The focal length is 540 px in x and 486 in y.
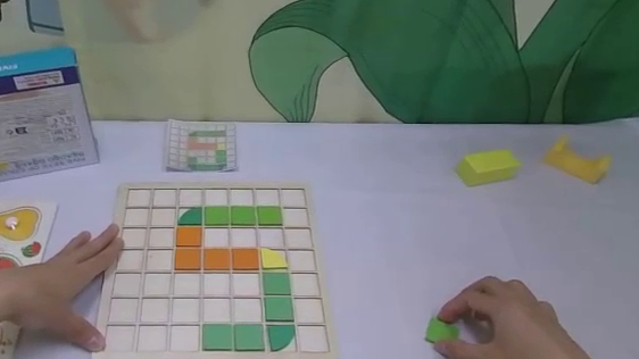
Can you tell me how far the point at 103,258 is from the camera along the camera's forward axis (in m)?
0.502

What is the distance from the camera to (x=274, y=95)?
2.197 ft

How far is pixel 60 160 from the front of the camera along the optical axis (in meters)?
0.580

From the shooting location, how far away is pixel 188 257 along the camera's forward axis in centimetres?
54.5

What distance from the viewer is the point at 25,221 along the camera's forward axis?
53.5 centimetres

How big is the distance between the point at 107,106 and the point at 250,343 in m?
0.358

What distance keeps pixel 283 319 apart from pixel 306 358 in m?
0.044

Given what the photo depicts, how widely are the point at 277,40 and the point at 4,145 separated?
0.332m

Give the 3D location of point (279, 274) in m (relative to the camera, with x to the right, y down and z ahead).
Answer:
(-0.041, 0.105, 0.550)

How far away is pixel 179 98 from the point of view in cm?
64.9

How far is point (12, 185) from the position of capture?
1.850 ft

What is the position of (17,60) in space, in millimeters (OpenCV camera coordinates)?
(-300, -131, 484)

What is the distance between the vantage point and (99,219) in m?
0.554

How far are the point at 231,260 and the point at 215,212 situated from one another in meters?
0.067

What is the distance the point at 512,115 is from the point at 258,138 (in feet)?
1.096

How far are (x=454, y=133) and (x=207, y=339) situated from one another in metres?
0.436

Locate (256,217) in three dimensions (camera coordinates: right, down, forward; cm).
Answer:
(-7.0, 4.7, 59.4)

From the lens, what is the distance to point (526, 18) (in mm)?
634
